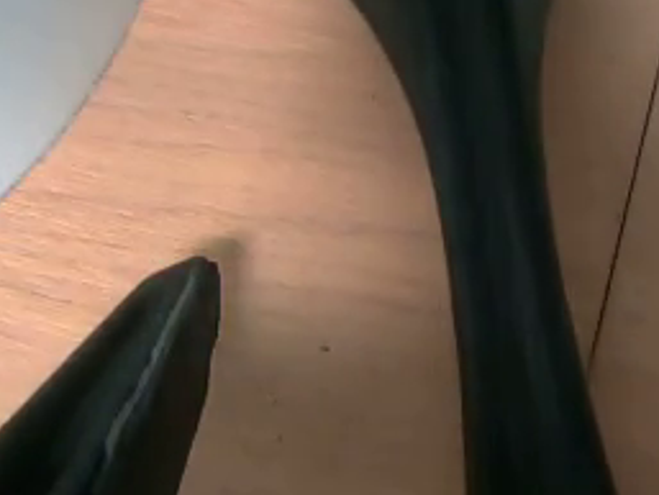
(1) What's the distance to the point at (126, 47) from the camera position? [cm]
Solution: 16.9 centimetres
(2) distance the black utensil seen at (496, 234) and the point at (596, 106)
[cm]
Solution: 3.7 centimetres
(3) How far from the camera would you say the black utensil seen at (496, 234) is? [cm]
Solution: 13.3 centimetres
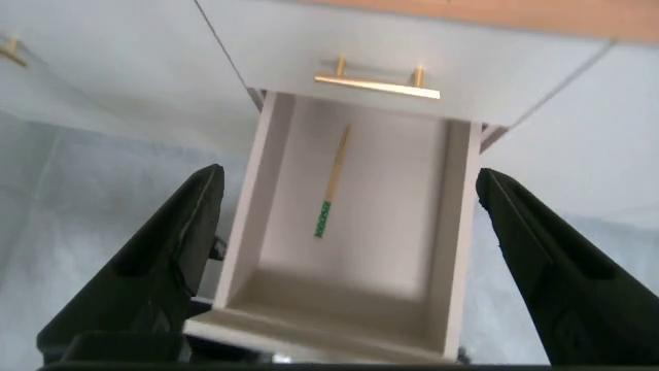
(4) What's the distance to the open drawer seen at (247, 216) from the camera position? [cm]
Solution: 54.7 centimetres
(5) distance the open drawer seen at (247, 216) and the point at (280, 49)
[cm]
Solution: 27.5 centimetres
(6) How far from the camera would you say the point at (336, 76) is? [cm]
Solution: 40.1 centimetres
